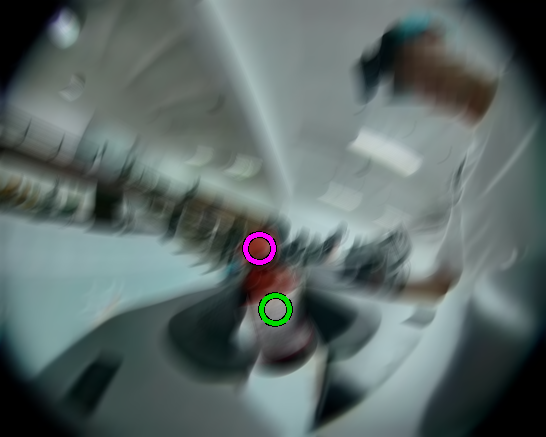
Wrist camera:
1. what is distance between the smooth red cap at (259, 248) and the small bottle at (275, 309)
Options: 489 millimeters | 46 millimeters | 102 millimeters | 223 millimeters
46 millimeters
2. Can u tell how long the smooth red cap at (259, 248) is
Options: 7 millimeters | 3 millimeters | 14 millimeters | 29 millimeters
29 millimeters
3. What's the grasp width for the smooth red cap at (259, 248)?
18 millimeters.
